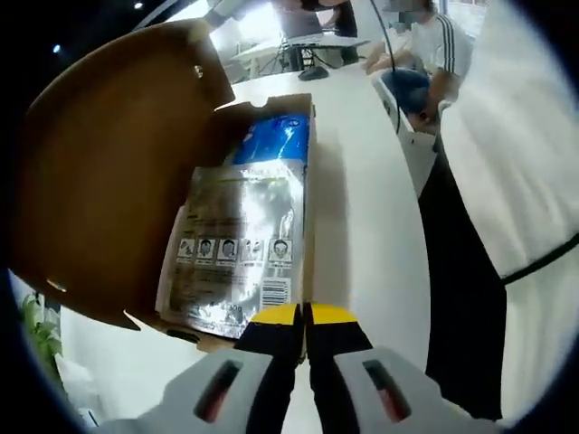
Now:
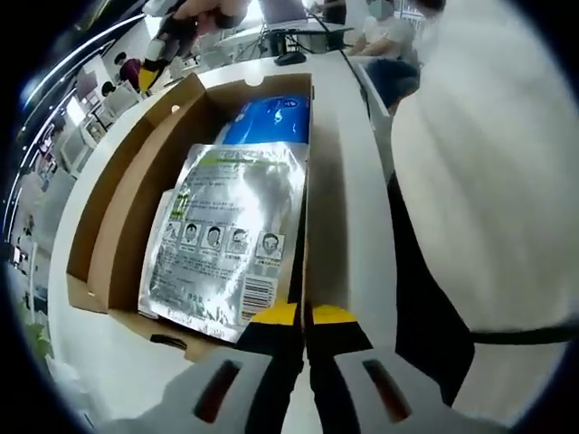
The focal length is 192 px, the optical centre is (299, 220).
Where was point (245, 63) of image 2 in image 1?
[262, 79]
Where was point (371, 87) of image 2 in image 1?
[390, 98]
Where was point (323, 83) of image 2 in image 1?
[346, 98]
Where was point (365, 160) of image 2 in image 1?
[395, 173]
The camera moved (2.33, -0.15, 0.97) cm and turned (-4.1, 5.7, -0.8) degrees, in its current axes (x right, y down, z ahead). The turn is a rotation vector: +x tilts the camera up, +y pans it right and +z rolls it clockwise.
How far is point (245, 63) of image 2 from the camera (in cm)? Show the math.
Same point in image 1: (262, 79)
Lens distortion: too large to triangulate
Depth by eye ≈ 50.0 cm
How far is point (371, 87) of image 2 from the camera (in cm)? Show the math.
Same point in image 1: (390, 98)
Lens distortion: too large to triangulate
Depth by eye ≈ 38.4 cm
